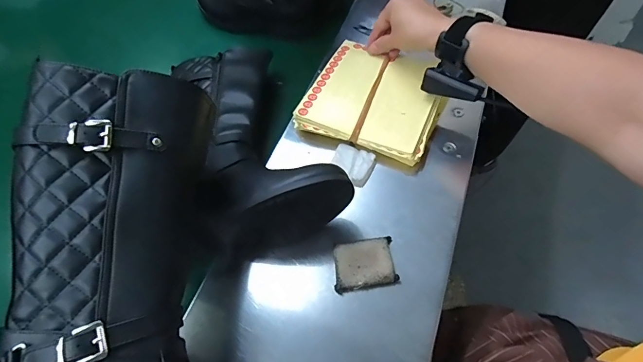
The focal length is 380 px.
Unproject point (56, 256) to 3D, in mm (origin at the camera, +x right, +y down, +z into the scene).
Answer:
(-193, 55, 274)

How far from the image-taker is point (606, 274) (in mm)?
1100

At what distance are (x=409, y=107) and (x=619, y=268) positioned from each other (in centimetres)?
101.1

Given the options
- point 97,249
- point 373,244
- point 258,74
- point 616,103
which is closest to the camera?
point 97,249

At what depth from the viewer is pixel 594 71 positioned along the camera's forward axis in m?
0.331

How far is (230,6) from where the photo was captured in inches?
24.97

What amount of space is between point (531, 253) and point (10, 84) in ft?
5.218

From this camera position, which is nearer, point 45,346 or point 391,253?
point 45,346

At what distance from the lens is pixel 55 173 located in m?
0.285

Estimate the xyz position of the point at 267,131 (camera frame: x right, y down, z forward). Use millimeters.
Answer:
(-72, -66, 503)

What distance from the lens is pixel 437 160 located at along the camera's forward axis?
474 mm

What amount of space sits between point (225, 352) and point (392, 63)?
16.49 inches

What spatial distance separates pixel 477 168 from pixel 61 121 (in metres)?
1.203

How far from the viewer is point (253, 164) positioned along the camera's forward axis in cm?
41.9

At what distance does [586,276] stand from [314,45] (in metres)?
1.070

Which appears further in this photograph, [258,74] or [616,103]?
[258,74]

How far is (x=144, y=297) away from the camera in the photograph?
0.277 m

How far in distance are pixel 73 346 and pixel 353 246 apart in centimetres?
25.3

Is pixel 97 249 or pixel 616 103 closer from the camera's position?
pixel 97 249

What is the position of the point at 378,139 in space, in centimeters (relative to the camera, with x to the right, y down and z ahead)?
(7.1, -5.2, 46.9)

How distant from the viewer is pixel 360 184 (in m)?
0.457

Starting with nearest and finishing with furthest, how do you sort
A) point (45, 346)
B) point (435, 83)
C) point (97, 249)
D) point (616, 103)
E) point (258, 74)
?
1. point (45, 346)
2. point (97, 249)
3. point (616, 103)
4. point (435, 83)
5. point (258, 74)

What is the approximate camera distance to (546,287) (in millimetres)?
1182
